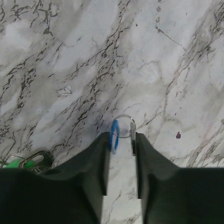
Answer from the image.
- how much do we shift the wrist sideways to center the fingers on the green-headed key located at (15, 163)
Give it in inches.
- 3.2 inches left.
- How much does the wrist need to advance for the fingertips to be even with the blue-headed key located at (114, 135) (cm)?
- 1.6 centimetres.
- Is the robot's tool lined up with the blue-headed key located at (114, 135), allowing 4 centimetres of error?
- Yes.
